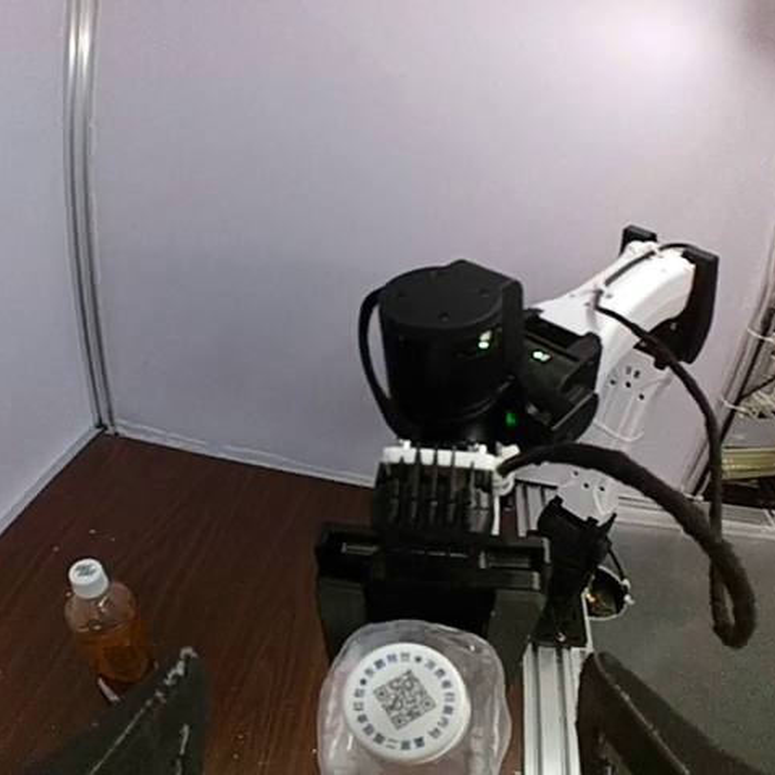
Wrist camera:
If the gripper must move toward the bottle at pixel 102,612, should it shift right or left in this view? Left
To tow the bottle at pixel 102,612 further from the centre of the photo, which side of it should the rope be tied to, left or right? Left
